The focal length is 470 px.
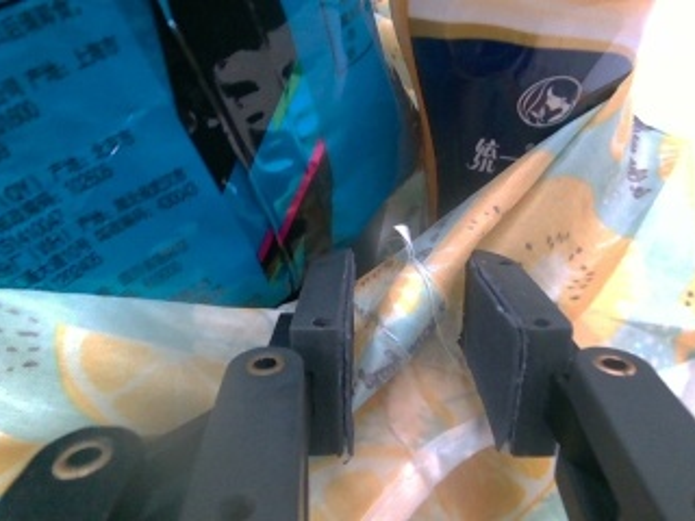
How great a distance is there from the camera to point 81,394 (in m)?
0.09

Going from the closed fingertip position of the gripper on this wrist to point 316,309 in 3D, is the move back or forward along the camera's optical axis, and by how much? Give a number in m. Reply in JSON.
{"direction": "back", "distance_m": 0.032}

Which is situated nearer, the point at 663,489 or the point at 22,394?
the point at 663,489

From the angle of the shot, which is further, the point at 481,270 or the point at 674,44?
the point at 674,44

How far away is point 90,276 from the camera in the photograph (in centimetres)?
8.5

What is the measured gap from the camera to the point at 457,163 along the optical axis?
0.440 feet

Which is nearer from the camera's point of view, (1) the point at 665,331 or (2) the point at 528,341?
(2) the point at 528,341

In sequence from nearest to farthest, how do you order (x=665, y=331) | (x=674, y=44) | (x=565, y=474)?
(x=565, y=474), (x=665, y=331), (x=674, y=44)

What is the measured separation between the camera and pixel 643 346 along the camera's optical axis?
0.468 feet

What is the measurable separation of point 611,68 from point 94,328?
128 mm

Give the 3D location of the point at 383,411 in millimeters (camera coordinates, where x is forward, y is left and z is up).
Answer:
(99, -8, -32)

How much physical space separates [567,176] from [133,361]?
3.99 inches

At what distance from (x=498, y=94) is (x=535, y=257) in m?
0.04

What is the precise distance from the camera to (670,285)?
0.506 feet

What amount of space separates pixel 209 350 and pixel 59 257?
3.4 cm

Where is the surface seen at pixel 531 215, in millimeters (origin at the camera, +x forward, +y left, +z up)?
(108, -43, 10)

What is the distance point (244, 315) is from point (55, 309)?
0.105 feet

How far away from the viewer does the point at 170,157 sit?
10.1 centimetres

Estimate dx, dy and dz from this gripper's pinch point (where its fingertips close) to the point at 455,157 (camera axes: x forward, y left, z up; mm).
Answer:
(21, -17, 36)

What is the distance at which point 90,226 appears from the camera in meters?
0.10

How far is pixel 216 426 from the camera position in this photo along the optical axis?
59mm

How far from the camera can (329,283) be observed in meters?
0.09

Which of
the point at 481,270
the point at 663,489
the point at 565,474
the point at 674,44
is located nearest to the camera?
the point at 663,489

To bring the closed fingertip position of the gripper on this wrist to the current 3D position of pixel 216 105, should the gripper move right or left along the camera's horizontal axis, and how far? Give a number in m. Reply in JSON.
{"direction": "left", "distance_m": 0.042}

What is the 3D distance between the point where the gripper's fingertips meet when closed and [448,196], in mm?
39

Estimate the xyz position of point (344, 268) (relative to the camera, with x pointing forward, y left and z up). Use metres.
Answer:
(0.093, 0.001, -0.001)

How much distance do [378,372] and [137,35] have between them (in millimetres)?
77
